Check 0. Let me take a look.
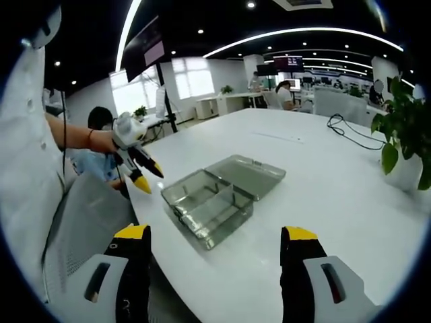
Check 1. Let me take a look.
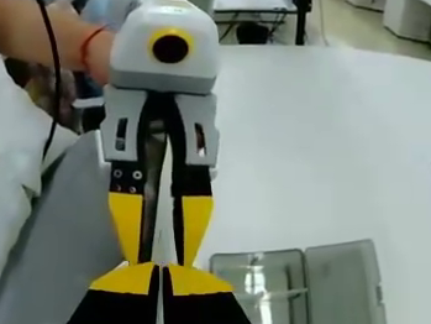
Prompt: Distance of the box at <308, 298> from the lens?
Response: The depth is 26.5 cm.

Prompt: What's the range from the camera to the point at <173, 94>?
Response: Around 19.0 cm.

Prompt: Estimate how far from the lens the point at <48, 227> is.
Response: Estimated at 23.1 cm.

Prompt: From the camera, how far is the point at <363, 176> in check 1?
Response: The camera is 42.9 cm from the point at <363, 176> in check 1.

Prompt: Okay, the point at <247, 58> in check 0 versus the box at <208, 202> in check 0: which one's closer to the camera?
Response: It looks like the box at <208, 202> in check 0 is nearer.

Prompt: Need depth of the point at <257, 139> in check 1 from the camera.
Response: Somewhere near 48.7 cm.

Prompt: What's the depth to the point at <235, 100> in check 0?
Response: 399.2 cm.

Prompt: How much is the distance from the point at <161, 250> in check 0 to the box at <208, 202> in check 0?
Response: roughly 12.7 cm

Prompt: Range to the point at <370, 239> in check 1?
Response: Somewhere near 35.1 cm.

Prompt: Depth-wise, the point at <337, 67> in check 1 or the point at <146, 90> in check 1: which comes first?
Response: The point at <146, 90> in check 1 is nearer.

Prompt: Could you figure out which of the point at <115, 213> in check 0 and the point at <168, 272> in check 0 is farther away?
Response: That would be the point at <115, 213> in check 0.

